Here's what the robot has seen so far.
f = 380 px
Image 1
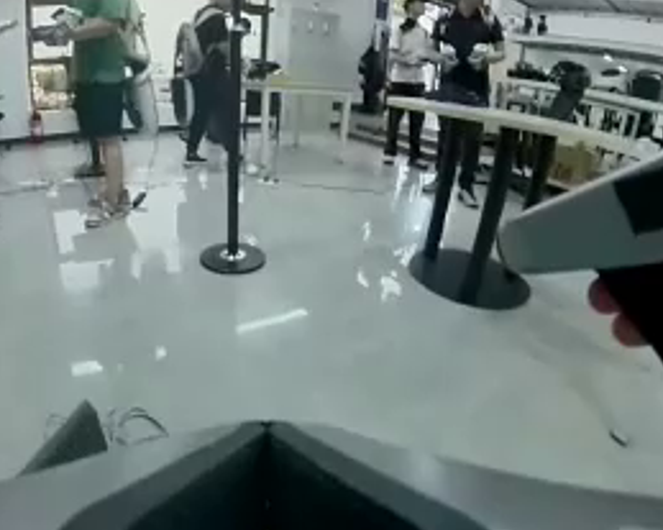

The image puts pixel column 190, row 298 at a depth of 1.3 m.
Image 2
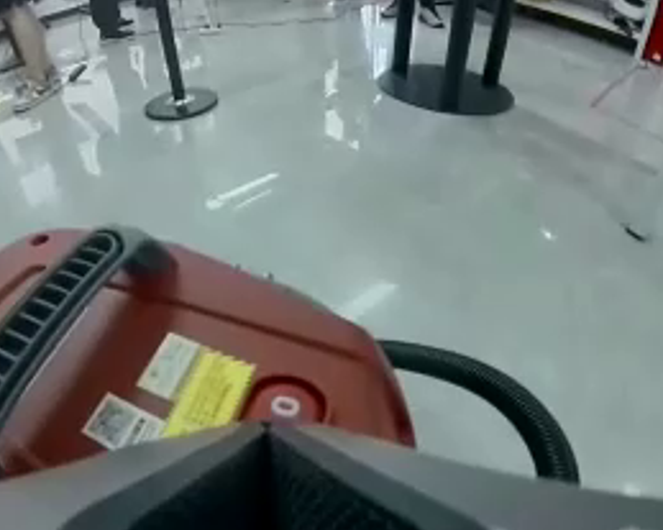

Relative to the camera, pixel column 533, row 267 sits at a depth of 0.7 m.
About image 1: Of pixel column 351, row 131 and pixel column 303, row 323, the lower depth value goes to pixel column 303, row 323.
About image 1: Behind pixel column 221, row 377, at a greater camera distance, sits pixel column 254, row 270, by 0.5 m.
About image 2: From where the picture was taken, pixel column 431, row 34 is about 2.1 m away.
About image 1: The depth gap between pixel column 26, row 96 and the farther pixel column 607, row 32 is 1.2 m.
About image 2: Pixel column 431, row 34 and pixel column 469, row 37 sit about 1.2 m from each other.
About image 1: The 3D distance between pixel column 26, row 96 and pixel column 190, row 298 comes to 4.2 m.
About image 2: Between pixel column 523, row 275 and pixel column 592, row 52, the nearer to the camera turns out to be pixel column 523, row 275.
